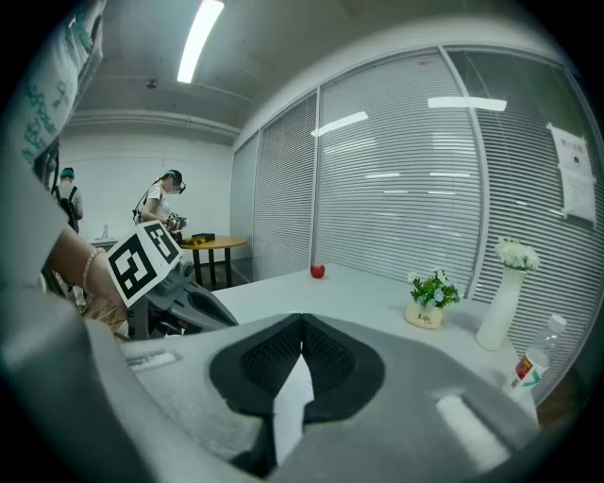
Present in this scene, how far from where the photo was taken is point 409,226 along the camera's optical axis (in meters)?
0.70

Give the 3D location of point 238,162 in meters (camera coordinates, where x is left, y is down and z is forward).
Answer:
(1.215, -1.524, 2.376)

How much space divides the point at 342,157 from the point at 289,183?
0.61m

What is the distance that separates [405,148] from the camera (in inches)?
25.62

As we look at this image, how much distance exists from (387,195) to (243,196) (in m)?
2.13

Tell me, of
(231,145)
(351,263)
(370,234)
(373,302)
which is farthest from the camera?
(231,145)

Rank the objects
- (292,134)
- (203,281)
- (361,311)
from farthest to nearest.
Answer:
(203,281) > (292,134) > (361,311)

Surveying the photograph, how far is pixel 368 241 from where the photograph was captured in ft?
2.89

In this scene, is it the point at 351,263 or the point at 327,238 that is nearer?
the point at 351,263

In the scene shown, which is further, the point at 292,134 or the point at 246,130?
the point at 246,130

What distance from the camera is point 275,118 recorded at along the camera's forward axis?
1.50m

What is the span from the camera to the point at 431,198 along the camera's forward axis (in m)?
0.59

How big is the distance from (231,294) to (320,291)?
37.4cm

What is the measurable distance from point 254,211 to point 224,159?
5.575ft

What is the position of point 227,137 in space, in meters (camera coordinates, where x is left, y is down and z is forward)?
(1.606, -2.287, 2.466)

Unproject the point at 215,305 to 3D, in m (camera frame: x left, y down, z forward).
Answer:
(0.124, 0.091, 0.177)

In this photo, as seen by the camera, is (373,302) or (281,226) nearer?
(373,302)

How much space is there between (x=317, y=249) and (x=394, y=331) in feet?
2.91

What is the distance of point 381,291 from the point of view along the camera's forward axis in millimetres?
608

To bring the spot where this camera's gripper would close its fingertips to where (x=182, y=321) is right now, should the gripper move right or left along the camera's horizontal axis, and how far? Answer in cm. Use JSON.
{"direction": "left", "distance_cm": 13.1}

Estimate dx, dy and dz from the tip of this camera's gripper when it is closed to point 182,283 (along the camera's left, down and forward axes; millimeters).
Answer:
(153, 2, 47)

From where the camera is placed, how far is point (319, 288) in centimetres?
63.2

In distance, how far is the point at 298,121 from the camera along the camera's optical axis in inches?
48.73

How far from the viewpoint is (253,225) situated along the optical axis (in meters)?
1.98

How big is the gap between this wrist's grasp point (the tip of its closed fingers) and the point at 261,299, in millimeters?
456

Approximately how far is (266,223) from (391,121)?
1.56 m

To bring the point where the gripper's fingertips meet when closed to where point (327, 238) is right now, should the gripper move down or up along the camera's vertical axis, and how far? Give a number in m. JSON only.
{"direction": "up", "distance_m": 0.086}
